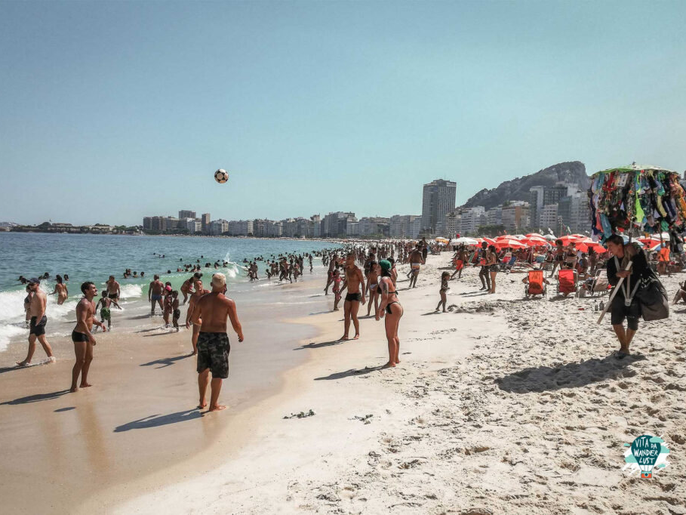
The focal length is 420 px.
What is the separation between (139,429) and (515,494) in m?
3.74

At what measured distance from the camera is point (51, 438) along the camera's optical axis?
428 centimetres

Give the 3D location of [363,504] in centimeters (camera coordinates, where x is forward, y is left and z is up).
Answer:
(276, -13, -163)

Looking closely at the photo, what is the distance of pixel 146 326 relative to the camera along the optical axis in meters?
11.3

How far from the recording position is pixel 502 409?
13.5 ft

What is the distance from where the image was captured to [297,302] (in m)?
16.0

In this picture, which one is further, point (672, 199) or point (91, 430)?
point (672, 199)

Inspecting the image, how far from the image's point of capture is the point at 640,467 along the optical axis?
119 inches

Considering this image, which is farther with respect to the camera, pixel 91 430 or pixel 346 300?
pixel 346 300

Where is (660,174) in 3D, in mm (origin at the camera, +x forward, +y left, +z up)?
(5492, -4063, 1065)

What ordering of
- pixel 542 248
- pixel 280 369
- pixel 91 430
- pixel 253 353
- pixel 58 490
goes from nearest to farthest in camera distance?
pixel 58 490, pixel 91 430, pixel 280 369, pixel 253 353, pixel 542 248

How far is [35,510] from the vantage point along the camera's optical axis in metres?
3.09

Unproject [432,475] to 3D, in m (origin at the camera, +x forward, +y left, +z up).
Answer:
(3.06, -0.65, -1.59)

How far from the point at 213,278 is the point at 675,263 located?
878 inches

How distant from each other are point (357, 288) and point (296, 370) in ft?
7.59

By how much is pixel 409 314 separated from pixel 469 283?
631cm

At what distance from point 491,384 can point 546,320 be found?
13.7 ft

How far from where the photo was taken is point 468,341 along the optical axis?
729cm

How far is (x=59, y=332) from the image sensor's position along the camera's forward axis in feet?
34.4

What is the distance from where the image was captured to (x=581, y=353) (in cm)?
574

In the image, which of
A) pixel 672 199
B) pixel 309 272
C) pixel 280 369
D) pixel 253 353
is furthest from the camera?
pixel 309 272

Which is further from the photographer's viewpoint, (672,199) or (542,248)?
(542,248)

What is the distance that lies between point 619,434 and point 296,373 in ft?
13.8
